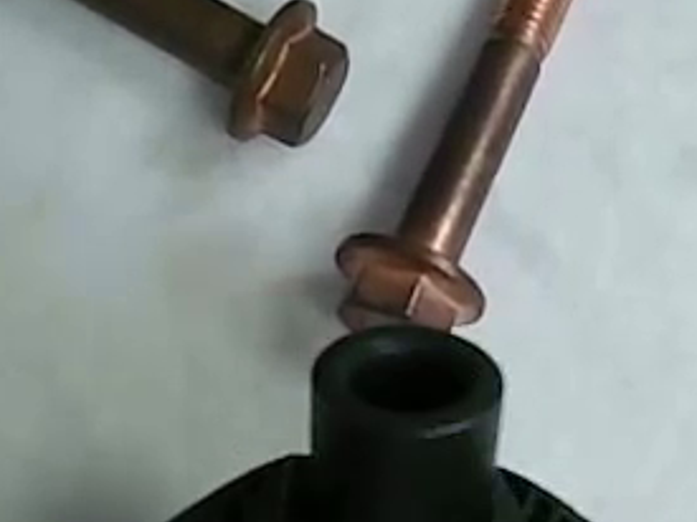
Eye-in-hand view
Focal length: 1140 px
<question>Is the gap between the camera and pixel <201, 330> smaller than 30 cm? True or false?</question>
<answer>true</answer>
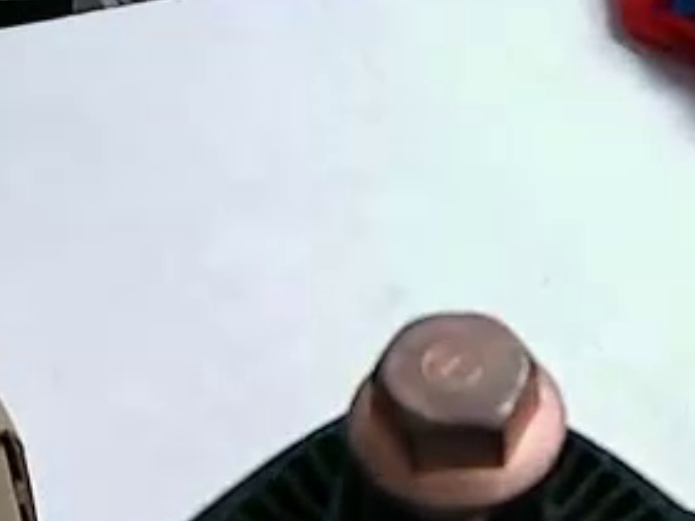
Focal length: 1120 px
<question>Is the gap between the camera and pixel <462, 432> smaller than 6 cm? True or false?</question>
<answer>false</answer>
